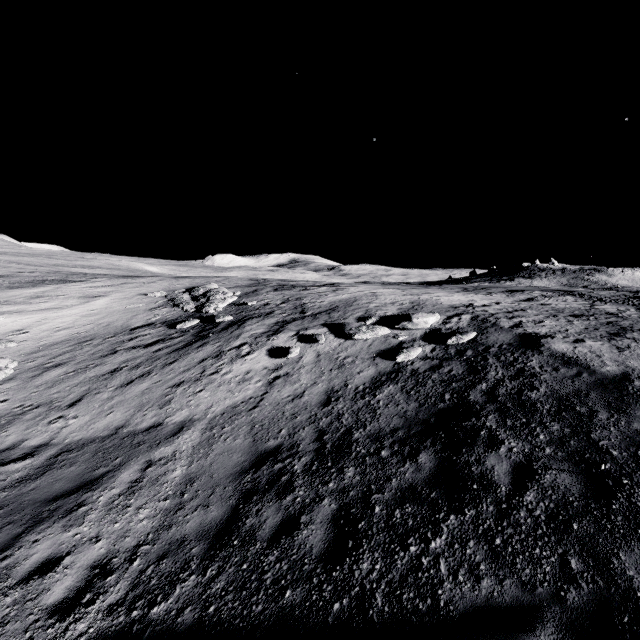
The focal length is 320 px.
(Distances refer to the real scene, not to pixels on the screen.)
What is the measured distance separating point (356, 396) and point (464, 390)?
9.30ft

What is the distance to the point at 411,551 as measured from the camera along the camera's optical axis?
190 inches

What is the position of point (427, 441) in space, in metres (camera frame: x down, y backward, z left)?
(2.61, -6.88, -2.31)

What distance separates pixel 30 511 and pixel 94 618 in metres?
3.41

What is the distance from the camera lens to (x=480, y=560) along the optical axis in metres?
4.53

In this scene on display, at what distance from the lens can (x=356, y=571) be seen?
15.5ft

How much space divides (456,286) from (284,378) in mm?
29604

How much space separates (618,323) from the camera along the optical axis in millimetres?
12219

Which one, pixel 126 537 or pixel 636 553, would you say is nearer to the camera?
pixel 636 553

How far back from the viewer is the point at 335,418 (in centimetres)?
829

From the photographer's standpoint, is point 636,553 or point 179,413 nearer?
point 636,553

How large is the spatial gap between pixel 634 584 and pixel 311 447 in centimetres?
538

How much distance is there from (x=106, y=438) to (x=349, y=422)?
7.08 m

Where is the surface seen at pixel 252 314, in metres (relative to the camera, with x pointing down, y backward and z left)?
(-0.28, -16.08, 3.39)

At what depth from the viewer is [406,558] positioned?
476 centimetres

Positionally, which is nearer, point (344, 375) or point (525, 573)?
point (525, 573)

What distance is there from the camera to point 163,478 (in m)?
7.33

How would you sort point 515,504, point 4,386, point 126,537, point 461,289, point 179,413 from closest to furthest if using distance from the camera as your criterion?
1. point 515,504
2. point 126,537
3. point 179,413
4. point 4,386
5. point 461,289

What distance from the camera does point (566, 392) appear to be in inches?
293

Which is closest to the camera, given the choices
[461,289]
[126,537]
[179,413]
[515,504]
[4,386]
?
[515,504]

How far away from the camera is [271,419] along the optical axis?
28.8ft

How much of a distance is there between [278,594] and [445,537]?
263 centimetres

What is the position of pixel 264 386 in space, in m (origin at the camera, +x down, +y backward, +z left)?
(2.17, -10.46, 1.81)
